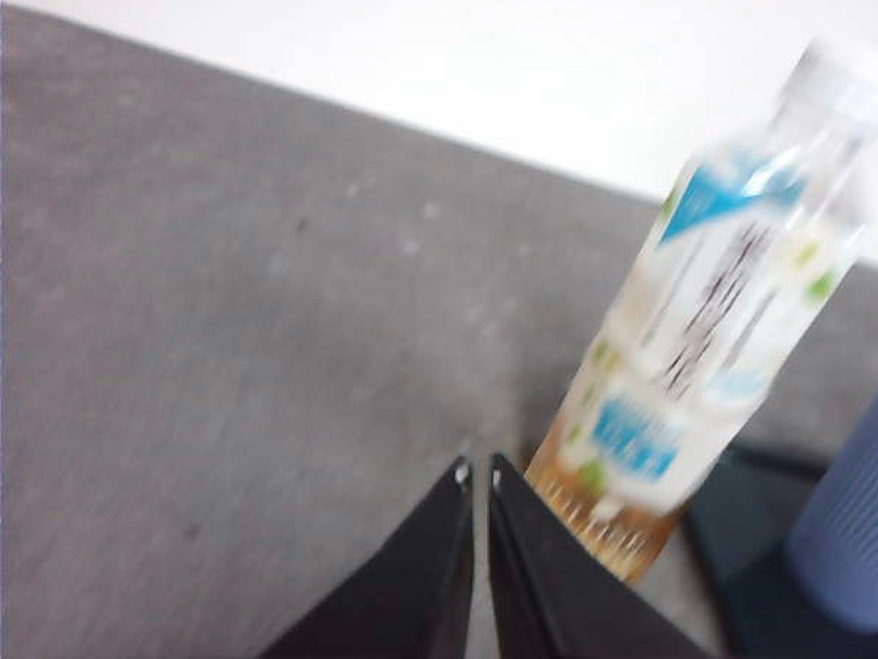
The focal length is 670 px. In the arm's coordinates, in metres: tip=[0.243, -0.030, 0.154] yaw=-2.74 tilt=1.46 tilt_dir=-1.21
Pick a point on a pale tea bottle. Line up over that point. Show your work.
Pale tea bottle: pixel (706, 331)
Where the gripper would land: below the image
Gap right in the image ≈ 0.073 m
Gap up in the image ≈ 0.091 m
Image right, in the arm's axes = (cos(yaw), sin(yaw)) = (cos(-2.74), sin(-2.74)) = (-0.920, -0.391)
Image up, in the arm's axes = (-sin(yaw), cos(yaw)) = (0.391, -0.920)
Move = gap right * image right + gap up * image up = 0.073 * (-0.920, -0.391) + 0.091 * (0.391, -0.920) = (-0.032, -0.112) m
Target = tip + move = (0.243, -0.030) + (-0.032, -0.112) = (0.211, -0.142) m
Length of the move = sqrt((-0.032)^2 + (-0.112)^2) = 0.116 m
Lined up before the move (within 0.02 m)? 0.116 >= 0.02, so no
